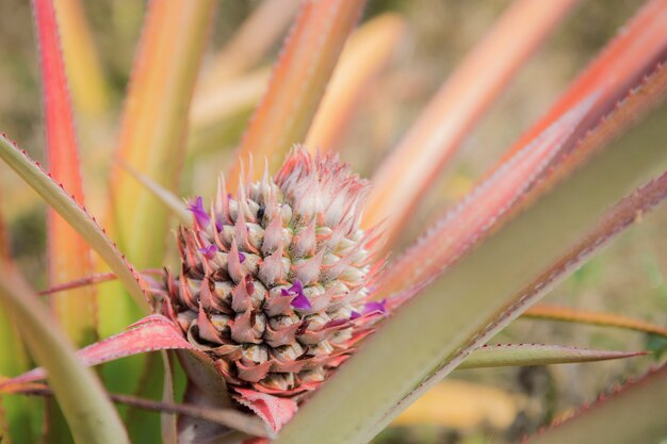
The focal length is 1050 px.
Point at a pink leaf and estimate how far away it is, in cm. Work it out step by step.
Pixel: (267, 407)
Edges: (234, 390), (291, 417)
Span in pixels = √((291 - 234)² + (417 - 390)²) = 63 px
Physical span ≈ 2.2 cm
Depth = focal length · physical span / span in pixels = 1050 · 2.2 / 63 = 36.7 cm
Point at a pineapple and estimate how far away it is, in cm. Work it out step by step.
Pixel: (278, 277)
Edges: (233, 394), (323, 155)
Span in pixels = √((323 - 233)² + (394 - 155)²) = 255 px
Physical span ≈ 9.4 cm
Depth = focal length · physical span / span in pixels = 1050 · 9.4 / 255 = 38.7 cm
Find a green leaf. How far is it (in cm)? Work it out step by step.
Pixel: (535, 355)
Edges: (456, 367), (644, 352)
Span in pixels = √((644 - 456)² + (367 - 352)²) = 189 px
Physical span ≈ 6.4 cm
Depth = focal length · physical span / span in pixels = 1050 · 6.4 / 189 = 35.6 cm
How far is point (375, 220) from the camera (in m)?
0.529
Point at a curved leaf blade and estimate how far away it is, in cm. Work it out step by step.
Pixel: (483, 206)
Edges: (383, 293), (594, 103)
Span in pixels = √((594 - 383)² + (293 - 103)²) = 284 px
Physical span ≈ 12.3 cm
Depth = focal length · physical span / span in pixels = 1050 · 12.3 / 284 = 45.5 cm
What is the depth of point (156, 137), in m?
0.479
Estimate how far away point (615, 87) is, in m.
0.468
